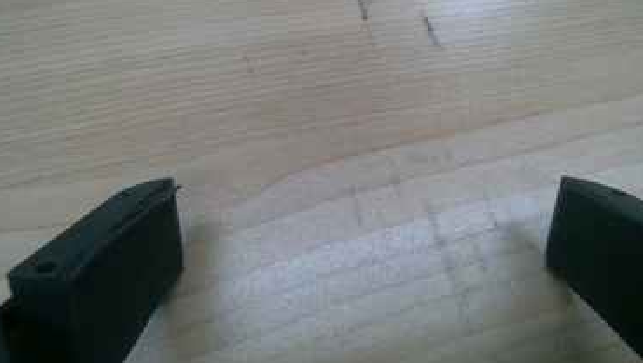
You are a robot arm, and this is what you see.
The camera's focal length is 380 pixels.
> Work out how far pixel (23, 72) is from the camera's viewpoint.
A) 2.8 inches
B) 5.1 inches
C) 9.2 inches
B) 5.1 inches
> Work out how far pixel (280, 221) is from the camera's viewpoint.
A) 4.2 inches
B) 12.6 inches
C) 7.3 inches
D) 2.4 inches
A) 4.2 inches
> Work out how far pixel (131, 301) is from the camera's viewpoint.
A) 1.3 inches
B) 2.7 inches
B) 2.7 inches
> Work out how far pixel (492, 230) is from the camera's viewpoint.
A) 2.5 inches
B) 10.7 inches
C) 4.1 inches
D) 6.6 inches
C) 4.1 inches
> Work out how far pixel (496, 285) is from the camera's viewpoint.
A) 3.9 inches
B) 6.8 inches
A) 3.9 inches
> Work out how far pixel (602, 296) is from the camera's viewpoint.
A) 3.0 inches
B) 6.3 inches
A) 3.0 inches
